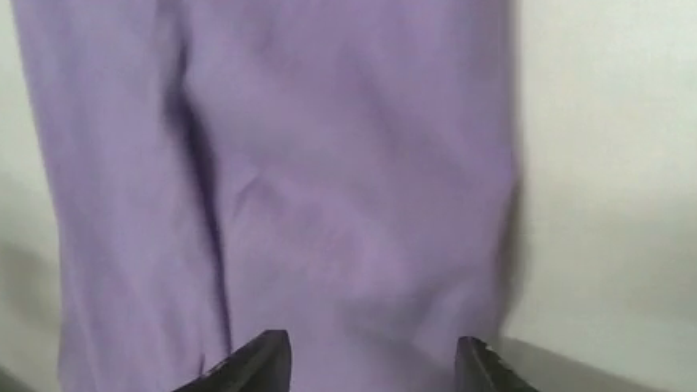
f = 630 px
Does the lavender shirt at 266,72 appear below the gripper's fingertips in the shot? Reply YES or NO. NO
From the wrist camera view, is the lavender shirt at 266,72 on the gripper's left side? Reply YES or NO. YES
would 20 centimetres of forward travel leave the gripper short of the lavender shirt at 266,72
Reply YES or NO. NO
